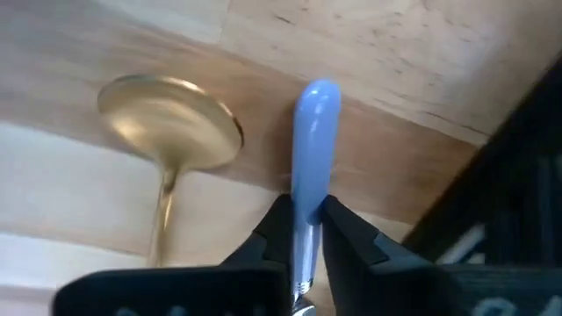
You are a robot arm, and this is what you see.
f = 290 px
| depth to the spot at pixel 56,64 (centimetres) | 7.9 |
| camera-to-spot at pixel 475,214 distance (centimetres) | 10.9 |
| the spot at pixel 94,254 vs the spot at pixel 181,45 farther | spot at pixel 94,254 |
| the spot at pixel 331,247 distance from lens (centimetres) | 8.4 |
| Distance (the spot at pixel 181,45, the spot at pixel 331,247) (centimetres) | 7.2 |
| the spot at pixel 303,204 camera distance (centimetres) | 9.8 |
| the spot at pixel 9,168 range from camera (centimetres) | 9.4 |
